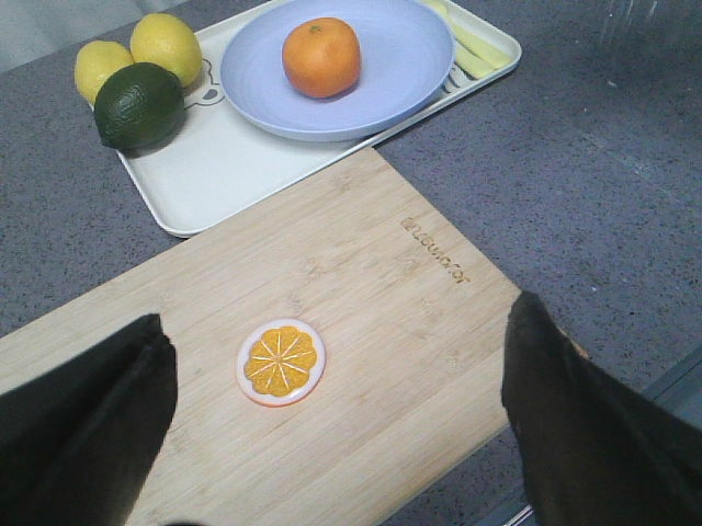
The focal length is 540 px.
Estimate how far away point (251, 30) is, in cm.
55.2
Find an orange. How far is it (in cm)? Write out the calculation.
Position in the image: (323, 48)
Endpoints: (282, 57), (360, 57)
Size in pixels = 360 − 282 = 78 px
Real size ≈ 7.0 cm
Distance from the camera = focal length × real size / size in pixels = 540 × 7.0 / 78 = 48.5 cm
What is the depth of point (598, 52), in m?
0.52
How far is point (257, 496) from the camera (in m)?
0.29
